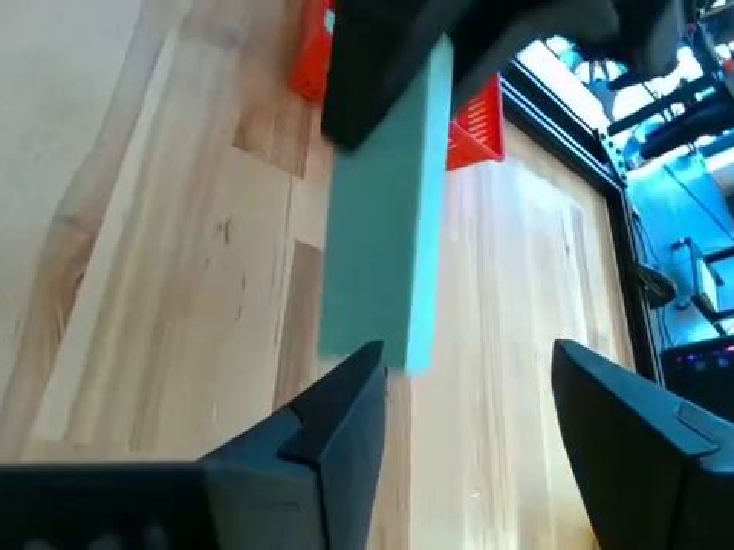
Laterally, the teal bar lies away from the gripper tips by 2.1 cm to the left.
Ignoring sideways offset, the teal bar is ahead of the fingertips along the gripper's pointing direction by 3.3 cm.
